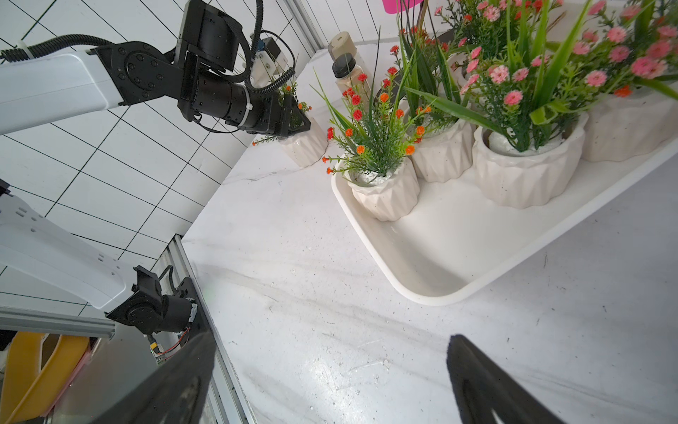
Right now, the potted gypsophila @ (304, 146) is 42.9 cm from the gripper tips.
